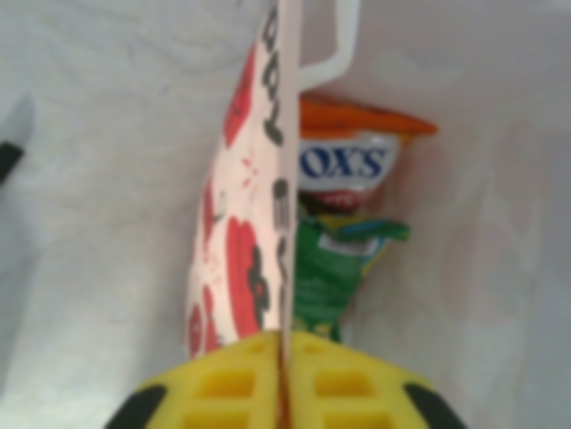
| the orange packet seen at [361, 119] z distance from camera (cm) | 20.9 |
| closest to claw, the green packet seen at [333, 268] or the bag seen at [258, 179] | bag |
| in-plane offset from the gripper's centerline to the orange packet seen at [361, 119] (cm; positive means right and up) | [4.8, 3.2] |
